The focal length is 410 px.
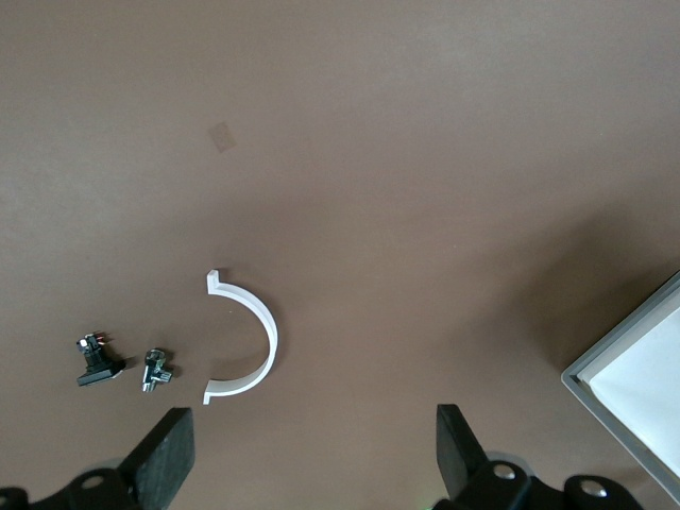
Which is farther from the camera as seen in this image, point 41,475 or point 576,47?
point 41,475

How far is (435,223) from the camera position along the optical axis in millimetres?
518

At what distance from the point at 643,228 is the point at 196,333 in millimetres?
603

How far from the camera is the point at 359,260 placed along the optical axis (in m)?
0.53

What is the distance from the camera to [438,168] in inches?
19.58

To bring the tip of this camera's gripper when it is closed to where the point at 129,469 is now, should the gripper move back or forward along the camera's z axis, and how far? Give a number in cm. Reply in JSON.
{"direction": "back", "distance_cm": 5.0}

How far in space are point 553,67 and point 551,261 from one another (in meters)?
0.24

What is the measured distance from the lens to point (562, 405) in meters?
0.61

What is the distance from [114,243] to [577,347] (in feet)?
2.10

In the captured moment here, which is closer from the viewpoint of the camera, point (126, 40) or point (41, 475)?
point (126, 40)

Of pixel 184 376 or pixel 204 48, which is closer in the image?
pixel 204 48

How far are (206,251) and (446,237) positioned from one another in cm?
30.6

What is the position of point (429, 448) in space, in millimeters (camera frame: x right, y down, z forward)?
(132, 288, 624)

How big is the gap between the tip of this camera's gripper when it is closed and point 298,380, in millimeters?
436

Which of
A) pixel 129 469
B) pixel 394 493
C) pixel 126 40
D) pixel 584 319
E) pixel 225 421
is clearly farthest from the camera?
pixel 394 493

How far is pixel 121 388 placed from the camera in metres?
0.58

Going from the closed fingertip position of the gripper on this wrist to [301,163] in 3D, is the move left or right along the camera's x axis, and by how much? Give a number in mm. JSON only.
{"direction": "left", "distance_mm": 40}

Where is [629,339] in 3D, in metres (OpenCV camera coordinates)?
(0.383, 0.107, 0.546)

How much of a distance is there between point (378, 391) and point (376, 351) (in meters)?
0.07

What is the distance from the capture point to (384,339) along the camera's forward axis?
0.57m

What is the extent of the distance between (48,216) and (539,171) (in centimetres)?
60.6

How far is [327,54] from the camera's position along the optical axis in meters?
0.46

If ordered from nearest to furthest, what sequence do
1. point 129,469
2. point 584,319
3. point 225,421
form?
point 129,469, point 584,319, point 225,421

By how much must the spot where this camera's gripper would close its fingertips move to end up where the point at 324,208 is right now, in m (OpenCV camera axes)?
(-0.013, -0.125, 0.345)

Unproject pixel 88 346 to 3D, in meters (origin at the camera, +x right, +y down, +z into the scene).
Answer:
(-0.338, 0.116, 0.542)

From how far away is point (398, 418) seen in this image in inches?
23.85

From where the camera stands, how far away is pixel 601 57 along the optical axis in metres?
0.46
